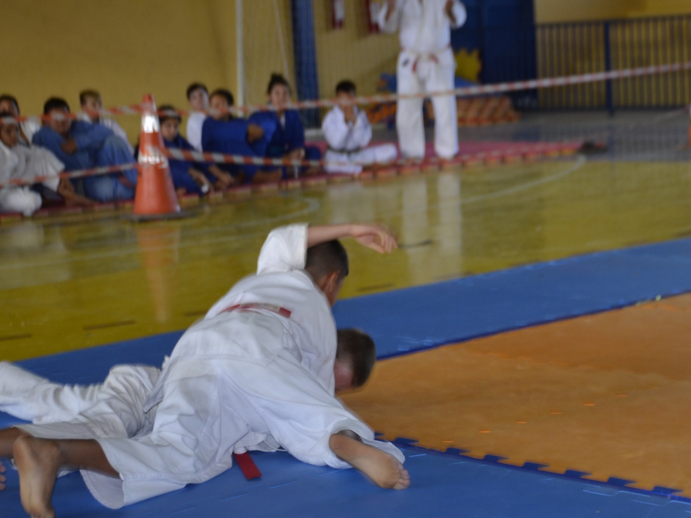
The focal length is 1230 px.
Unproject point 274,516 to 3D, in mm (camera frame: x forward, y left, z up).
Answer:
(2705, 154, -563)

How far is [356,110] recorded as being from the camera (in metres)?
10.9

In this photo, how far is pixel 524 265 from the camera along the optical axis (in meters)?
5.67

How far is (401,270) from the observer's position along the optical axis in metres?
5.80

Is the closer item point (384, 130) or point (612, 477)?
point (612, 477)

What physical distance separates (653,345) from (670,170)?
588cm

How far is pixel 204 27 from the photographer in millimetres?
14724

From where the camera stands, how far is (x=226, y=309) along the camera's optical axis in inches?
127

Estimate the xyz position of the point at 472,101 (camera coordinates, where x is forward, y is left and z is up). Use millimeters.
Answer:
(17080, -1769, 2201)

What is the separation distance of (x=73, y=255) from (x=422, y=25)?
5.29 metres

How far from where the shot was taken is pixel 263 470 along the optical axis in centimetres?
307

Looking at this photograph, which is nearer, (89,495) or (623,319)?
(89,495)

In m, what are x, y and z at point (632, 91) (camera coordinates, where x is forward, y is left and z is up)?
(17.11, -4.04, 2.36)

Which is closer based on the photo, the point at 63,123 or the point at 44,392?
the point at 44,392

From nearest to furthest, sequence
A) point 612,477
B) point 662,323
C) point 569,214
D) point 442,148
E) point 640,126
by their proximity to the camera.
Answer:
point 612,477 → point 662,323 → point 569,214 → point 442,148 → point 640,126

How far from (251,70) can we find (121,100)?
1.64 m

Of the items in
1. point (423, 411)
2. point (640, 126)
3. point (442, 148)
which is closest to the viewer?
point (423, 411)

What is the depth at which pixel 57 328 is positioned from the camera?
504cm

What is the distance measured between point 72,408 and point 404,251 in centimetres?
316

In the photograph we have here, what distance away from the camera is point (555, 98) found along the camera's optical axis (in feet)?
58.9

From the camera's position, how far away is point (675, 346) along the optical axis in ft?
12.9

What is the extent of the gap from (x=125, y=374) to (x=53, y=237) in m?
4.73

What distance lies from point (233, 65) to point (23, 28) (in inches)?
105
